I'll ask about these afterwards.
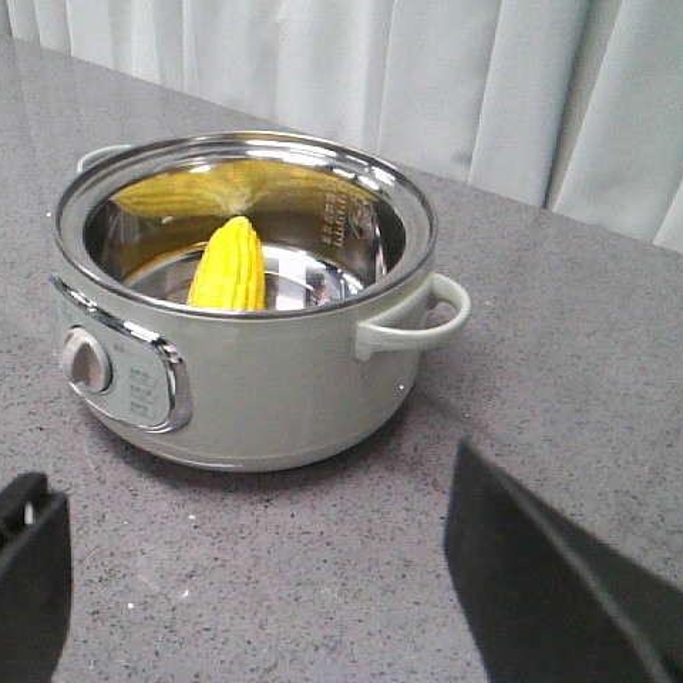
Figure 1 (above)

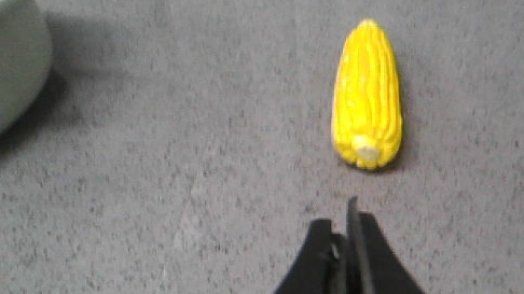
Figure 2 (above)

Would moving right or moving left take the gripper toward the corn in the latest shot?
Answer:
right
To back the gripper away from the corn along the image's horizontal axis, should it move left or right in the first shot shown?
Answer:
right
